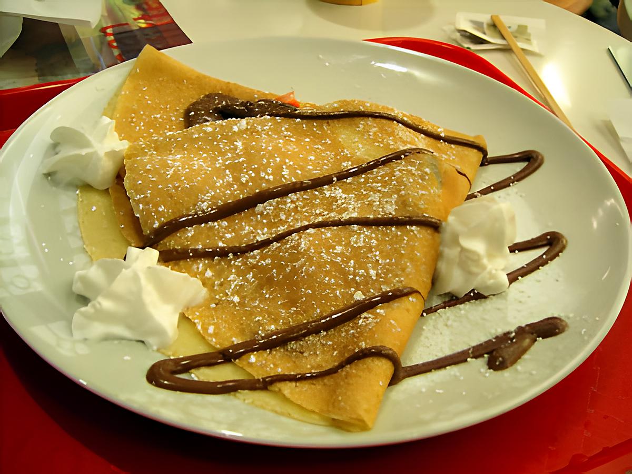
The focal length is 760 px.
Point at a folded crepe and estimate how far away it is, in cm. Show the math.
Pixel: (300, 254)
Edges: (123, 86), (411, 329)
Size in pixels = sqrt((411 - 123)^2 + (329 - 86)^2) = 377 px
True size: about 15.0 cm
Distance = focal length * true size / size in pixels = 760 * 15.0 / 377 = 30.2 cm
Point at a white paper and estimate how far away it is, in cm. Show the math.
Pixel: (493, 34)
Edges: (454, 26), (543, 33)
Size in pixels = sqrt((543 - 454)^2 + (33 - 26)^2) = 89 px
True size: about 5.9 cm
Distance = focal length * true size / size in pixels = 760 * 5.9 / 89 = 50.4 cm
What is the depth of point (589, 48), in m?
0.49
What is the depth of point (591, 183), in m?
0.34
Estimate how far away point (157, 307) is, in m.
0.27
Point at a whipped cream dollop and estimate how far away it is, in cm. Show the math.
Pixel: (134, 299)
Edges: (75, 313), (206, 293)
Size in pixels = sqrt((206 - 75)^2 + (313 - 293)^2) = 133 px
True size: about 4.7 cm
Distance = focal length * true size / size in pixels = 760 * 4.7 / 133 = 26.9 cm
